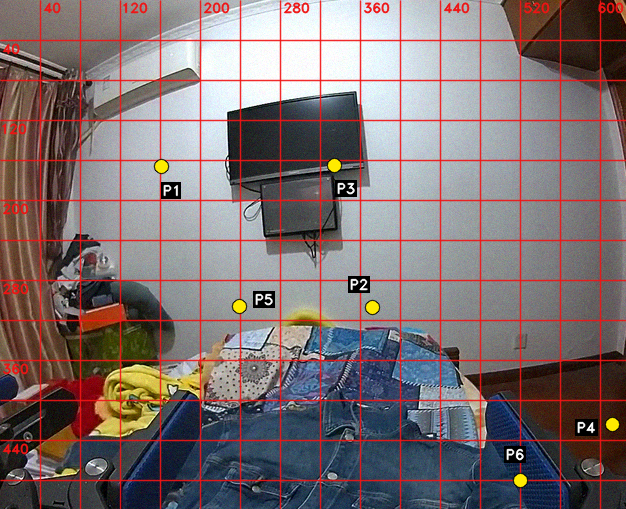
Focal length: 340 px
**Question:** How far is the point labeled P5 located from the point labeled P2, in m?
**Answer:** Approx. 0.78m

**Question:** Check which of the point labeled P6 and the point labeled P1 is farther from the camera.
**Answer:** The point labeled P1

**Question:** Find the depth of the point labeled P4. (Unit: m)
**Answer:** Approx. 0.99m

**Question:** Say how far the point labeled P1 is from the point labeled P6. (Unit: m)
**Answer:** Approx. 2.26m

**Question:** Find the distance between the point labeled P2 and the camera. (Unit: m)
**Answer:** Approx. 1.84m

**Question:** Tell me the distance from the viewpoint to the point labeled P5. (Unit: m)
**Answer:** Approx. 1.94m

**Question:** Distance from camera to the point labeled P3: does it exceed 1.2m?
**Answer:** Yes

